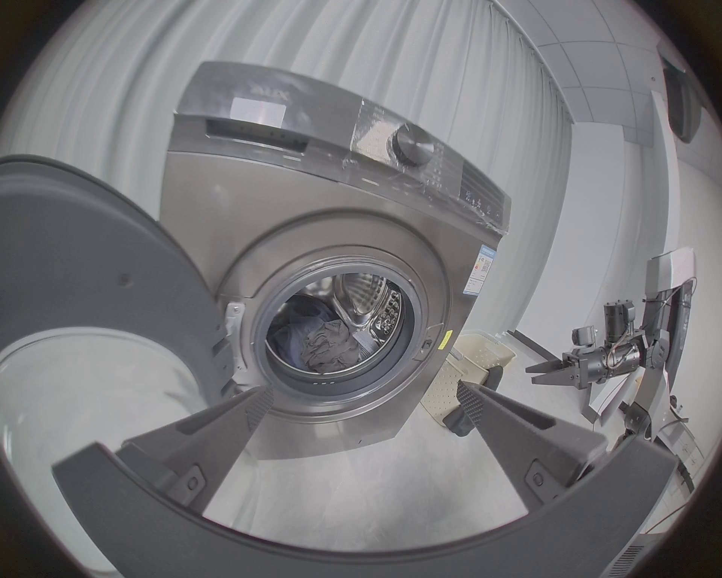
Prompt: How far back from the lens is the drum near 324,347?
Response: 51.1cm.

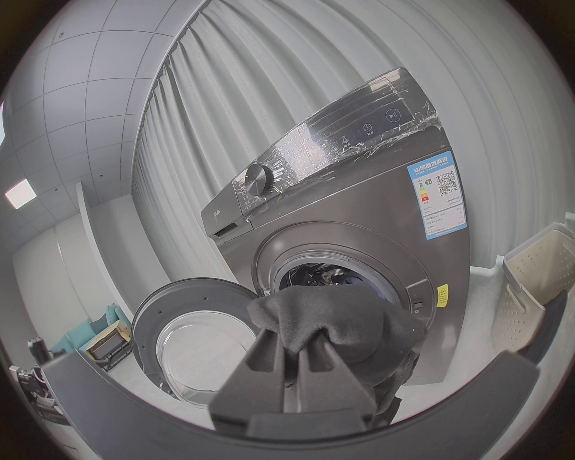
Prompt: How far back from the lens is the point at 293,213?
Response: 27.9cm.

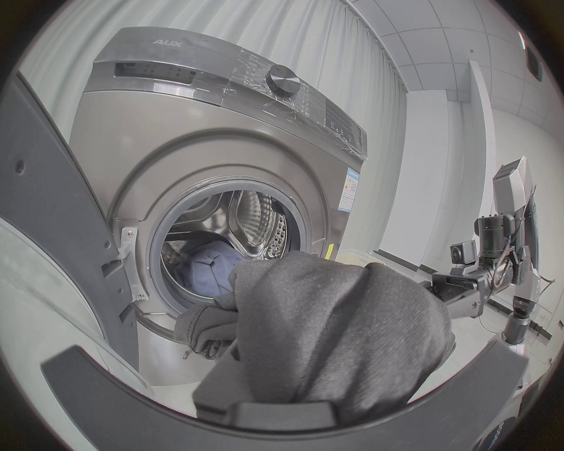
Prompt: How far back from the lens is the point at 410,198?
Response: 182.1cm.

